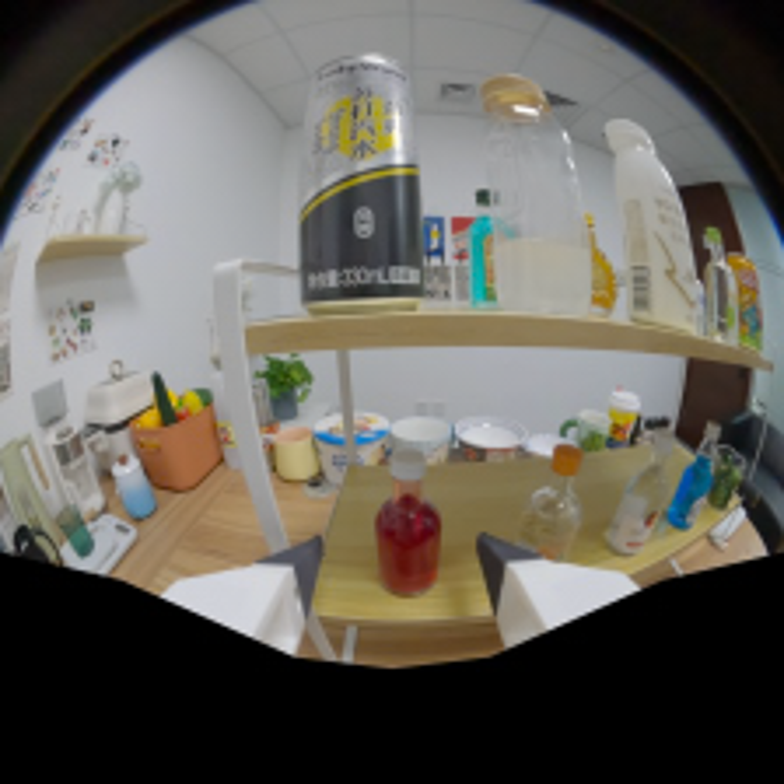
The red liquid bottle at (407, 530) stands 9.7 centimeters high.
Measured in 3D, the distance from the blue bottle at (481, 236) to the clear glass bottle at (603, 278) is 11.6 centimeters.
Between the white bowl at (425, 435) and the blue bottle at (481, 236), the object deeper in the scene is the white bowl.
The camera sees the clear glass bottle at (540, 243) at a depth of 10.5 centimeters.
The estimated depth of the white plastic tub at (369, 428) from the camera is 55.8 centimeters.
